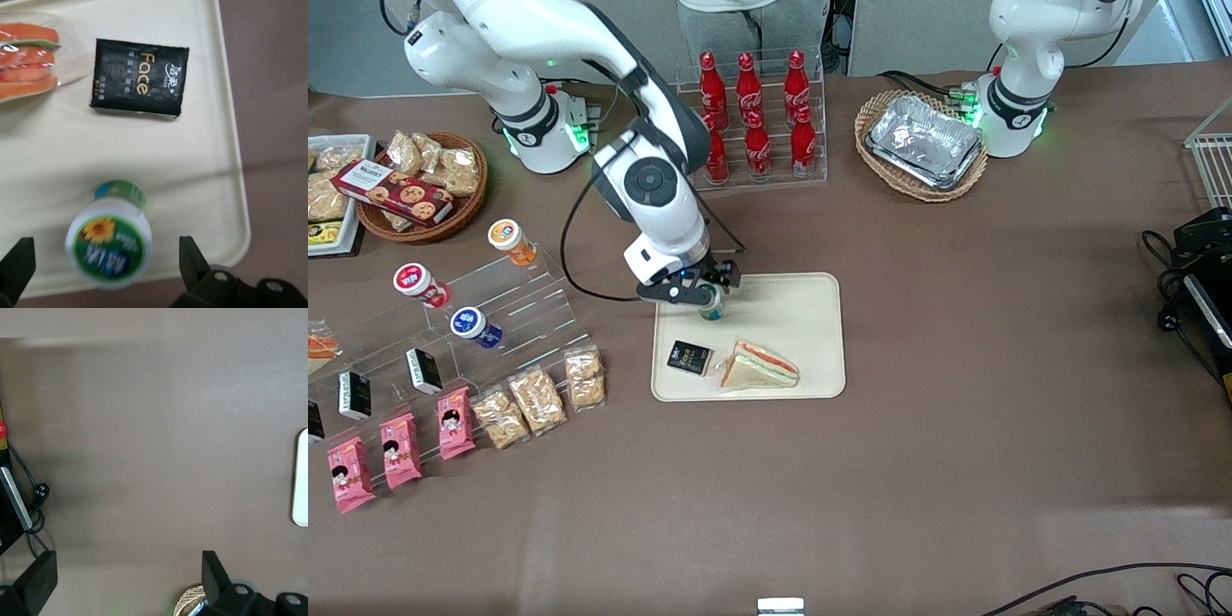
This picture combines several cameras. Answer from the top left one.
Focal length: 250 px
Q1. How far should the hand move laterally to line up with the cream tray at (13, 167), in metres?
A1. Left 0.097 metres.

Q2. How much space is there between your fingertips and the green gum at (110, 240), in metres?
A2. About 0.005 metres.

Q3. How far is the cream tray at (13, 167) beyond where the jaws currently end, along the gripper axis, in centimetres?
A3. About 8.4 centimetres.

